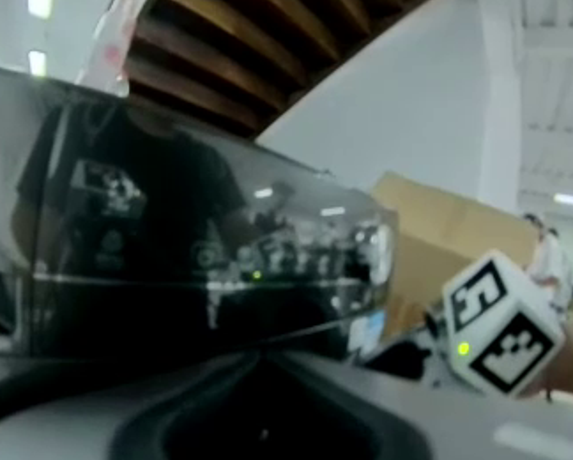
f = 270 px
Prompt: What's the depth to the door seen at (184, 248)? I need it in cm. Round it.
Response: 14 centimeters

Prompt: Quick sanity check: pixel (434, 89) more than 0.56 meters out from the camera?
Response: yes

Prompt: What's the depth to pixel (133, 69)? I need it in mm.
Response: 1236 millimeters

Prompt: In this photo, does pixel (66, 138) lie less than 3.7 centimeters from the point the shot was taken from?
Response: no

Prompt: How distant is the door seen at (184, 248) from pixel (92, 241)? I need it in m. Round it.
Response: 0.05 meters

